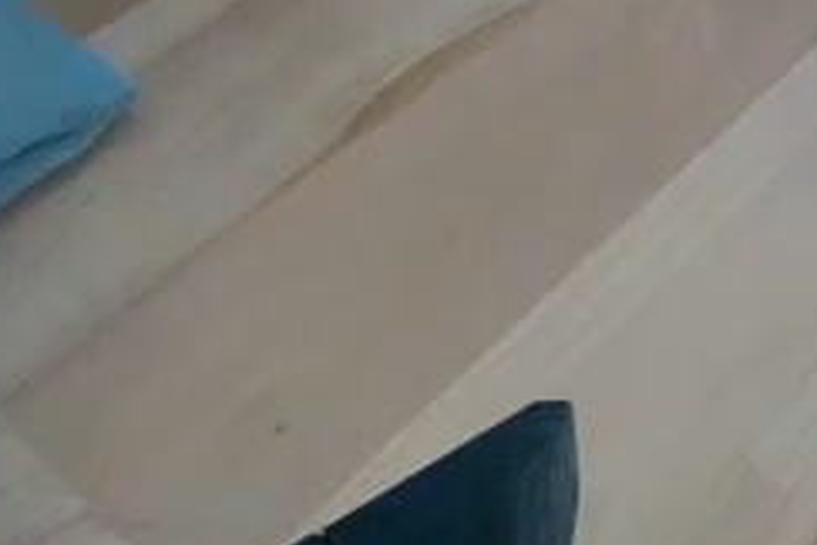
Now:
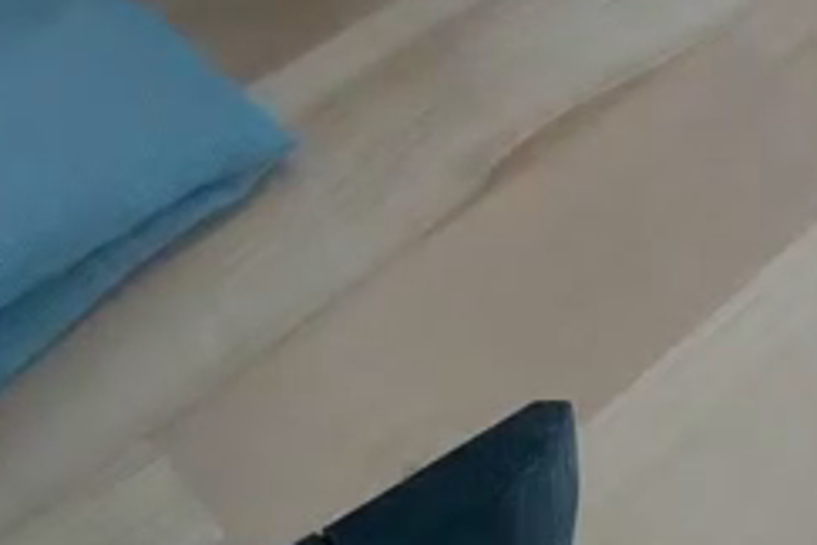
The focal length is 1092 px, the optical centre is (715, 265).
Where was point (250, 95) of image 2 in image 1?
[88, 46]
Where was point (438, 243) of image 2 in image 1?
[301, 193]
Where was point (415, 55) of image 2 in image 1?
out of view
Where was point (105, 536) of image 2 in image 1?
out of view
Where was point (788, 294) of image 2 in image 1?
[671, 230]
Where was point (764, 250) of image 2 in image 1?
[645, 187]
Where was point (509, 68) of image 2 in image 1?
[370, 9]
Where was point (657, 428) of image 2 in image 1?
[540, 372]
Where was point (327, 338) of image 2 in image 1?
[185, 296]
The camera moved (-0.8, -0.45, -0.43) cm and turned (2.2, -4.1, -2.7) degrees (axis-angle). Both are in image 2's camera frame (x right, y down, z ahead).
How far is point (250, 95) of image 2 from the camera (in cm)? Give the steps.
Same point in image 1: (88, 46)
Lens distortion: small
Without the rotation = (88, 46) rotated by (-2.2, 4.1, 2.7) degrees = (201, 70)
Shift in x = 201 - 250 = -49 px
Pixels from centre = 201 - 715 = -514 px
Depth = (focal length * move right - pixels from centre * move ahead) / shift = (1092 * (-0.8) - (-514) * (-0.43)) / (-49) = (-873.6 - 221.02) / (-49) = -1094.62 / (-49) = 22.3 cm
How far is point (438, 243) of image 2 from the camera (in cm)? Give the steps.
Same point in image 1: (301, 193)
Lens distortion: small
Without the rotation = (301, 193) rotated by (-2.2, 4.1, 2.7) degrees = (392, 219)
Shift in x = 392 - 438 = -46 px
Pixels from centre = 392 - 715 = -323 px
Depth = (focal length * move right - pixels from centre * move ahead) / shift = (1092 * (-0.8) - (-323) * (-0.43)) / (-46) = (-873.6 - 138.89) / (-46) = -1012.49 / (-46) = 22.0 cm
